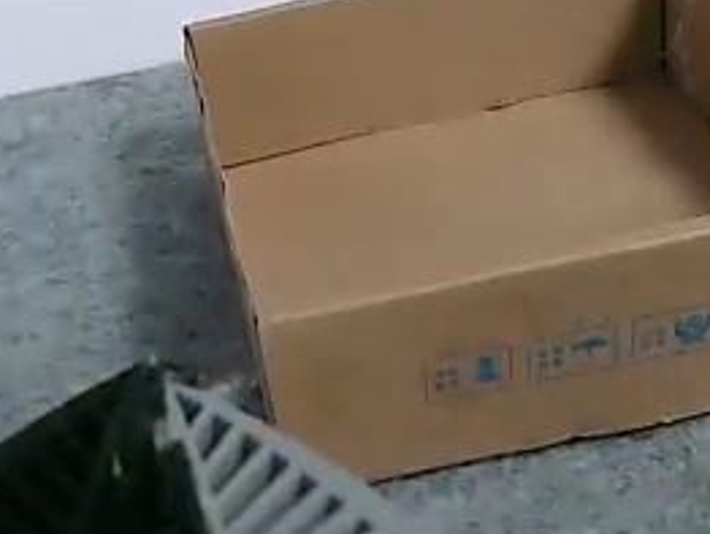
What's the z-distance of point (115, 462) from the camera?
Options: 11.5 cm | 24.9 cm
11.5 cm
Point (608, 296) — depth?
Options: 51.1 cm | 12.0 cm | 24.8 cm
24.8 cm
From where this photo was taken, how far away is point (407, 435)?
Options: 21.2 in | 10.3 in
10.3 in
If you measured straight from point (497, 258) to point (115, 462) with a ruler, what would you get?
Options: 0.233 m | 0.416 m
0.233 m
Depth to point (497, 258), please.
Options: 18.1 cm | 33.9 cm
33.9 cm
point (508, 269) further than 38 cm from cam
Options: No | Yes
No
